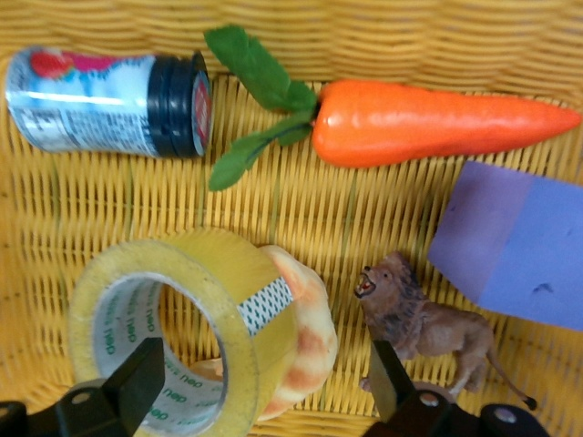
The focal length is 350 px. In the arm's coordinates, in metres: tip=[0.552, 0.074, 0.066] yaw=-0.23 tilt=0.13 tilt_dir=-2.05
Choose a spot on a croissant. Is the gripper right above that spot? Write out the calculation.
Croissant: at (302, 336)
Where the gripper would land: (270, 348)
Error right in the picture ≈ 0.014 m
Error up in the picture ≈ -0.012 m (measured in the arm's xy plane; from this camera angle, the point appears above the landing spot)
Picture right, in the arm's axes = (cos(yaw), sin(yaw)) = (cos(-0.23), sin(-0.23)) = (0.974, -0.228)
Picture up, in the arm's axes = (-sin(yaw), cos(yaw)) = (0.228, 0.974)
Move = error right × picture right + error up × picture up = 0.014 × (0.974, -0.228) + (-0.012) × (0.228, 0.974) = (0.011, -0.015) m
Goal = tip + move = (0.552, 0.074) + (0.011, -0.015) = (0.563, 0.059) m
Distance to move = √(0.011² + (-0.015)²) = 0.019 m
Lined up (within 0.02 m)? 0.019 < 0.02, so yes
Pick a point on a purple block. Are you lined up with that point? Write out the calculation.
Purple block: at (517, 248)
Where the gripper would land: (270, 348)
Error right in the picture ≈ 0.108 m
Error up in the picture ≈ 0.048 m
Picture right, in the arm's axes = (cos(yaw), sin(yaw)) = (cos(-0.23), sin(-0.23)) = (0.974, -0.228)
Picture up, in the arm's axes = (-sin(yaw), cos(yaw)) = (0.228, 0.974)
Move = error right × picture right + error up × picture up = 0.108 × (0.974, -0.228) + 0.048 × (0.228, 0.974) = (0.116, 0.022) m
Goal = tip + move = (0.552, 0.074) + (0.116, 0.022) = (0.668, 0.096) m
Distance to move = √(0.116² + 0.022²) = 0.118 m
Lined up (within 0.02 m)? 0.118 ≥ 0.02, so no
